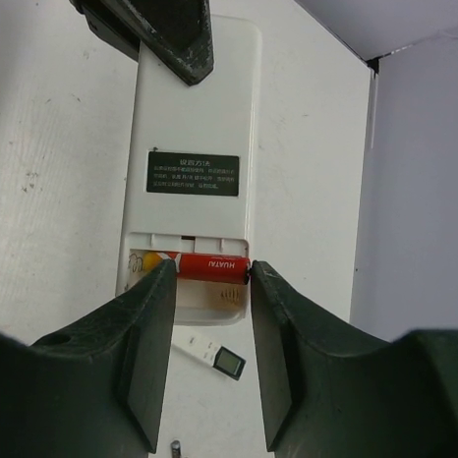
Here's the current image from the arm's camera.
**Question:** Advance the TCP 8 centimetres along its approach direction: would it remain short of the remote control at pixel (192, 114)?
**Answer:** no

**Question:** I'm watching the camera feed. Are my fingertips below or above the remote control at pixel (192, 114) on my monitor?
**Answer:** below

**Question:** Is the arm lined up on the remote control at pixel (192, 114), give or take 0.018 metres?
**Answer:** no

